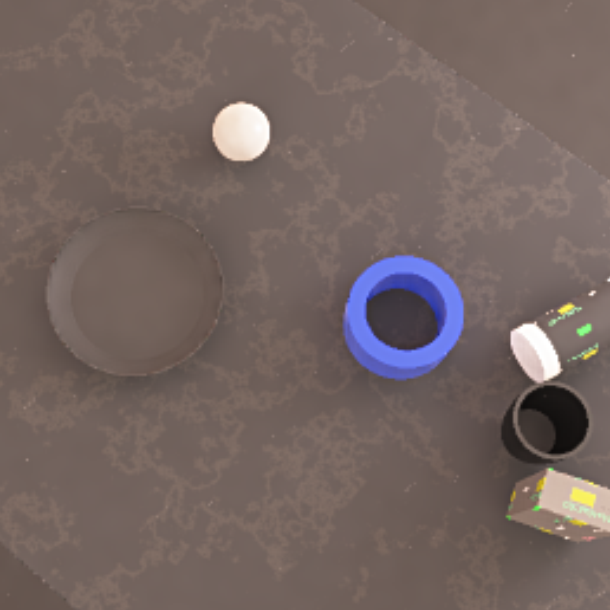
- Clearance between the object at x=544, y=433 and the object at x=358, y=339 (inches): 2.9
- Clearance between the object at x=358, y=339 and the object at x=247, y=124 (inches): 6.5
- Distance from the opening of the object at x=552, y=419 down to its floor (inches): 2.9
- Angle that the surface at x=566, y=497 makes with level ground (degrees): 0
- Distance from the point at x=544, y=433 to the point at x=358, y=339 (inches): 7.9
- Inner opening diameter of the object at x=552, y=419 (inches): 2.4
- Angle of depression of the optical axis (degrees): 73
